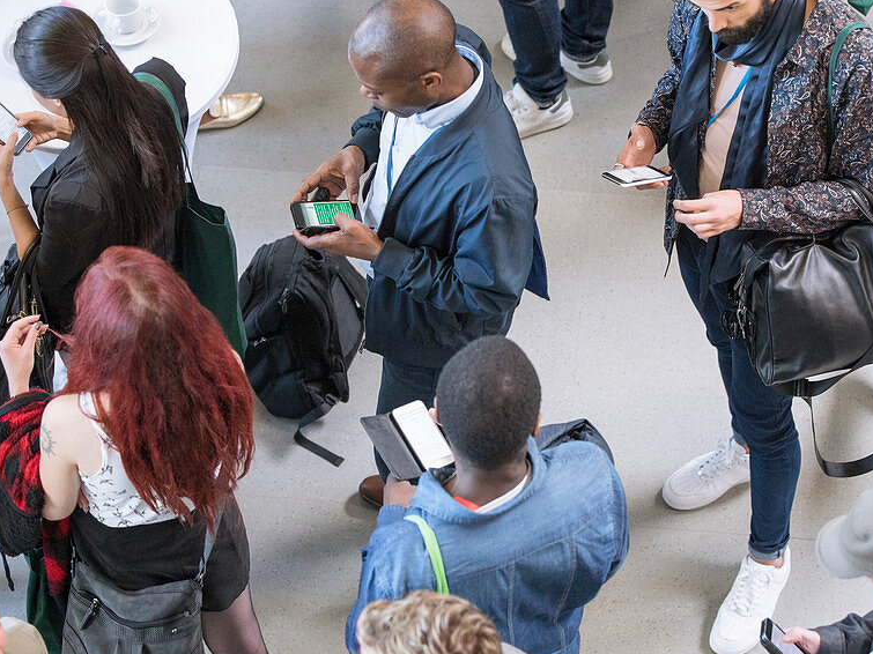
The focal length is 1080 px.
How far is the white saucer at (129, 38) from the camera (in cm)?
304.7
